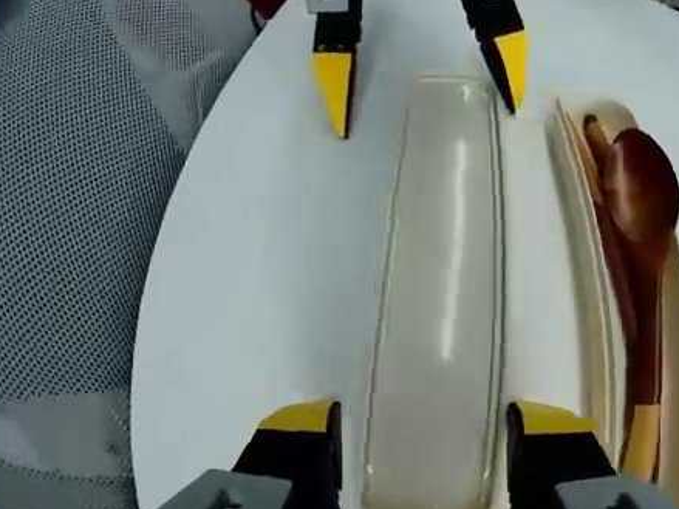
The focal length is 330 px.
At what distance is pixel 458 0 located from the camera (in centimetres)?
22.3

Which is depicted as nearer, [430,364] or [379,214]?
[430,364]

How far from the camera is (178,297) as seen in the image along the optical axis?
0.547 ft

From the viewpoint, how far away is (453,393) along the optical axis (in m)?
0.117

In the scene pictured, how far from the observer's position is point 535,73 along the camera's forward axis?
6.67 inches

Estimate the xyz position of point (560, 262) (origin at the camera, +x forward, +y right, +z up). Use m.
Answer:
(0.123, 0.099, -0.003)

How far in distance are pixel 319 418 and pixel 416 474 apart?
0.053 m

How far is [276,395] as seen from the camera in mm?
135

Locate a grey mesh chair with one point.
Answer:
[37, 192]

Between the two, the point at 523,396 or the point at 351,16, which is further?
the point at 351,16

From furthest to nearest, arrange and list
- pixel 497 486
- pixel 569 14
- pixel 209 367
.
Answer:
pixel 569 14
pixel 209 367
pixel 497 486

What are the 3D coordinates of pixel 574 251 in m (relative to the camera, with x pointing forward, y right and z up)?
(0.123, 0.107, 0.002)

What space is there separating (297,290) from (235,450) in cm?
8.5

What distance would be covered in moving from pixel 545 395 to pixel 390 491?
7.6 centimetres

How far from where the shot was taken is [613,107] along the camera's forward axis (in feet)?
0.408

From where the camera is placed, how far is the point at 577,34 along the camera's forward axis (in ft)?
0.593

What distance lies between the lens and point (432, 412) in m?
0.117

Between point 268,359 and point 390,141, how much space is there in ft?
0.416
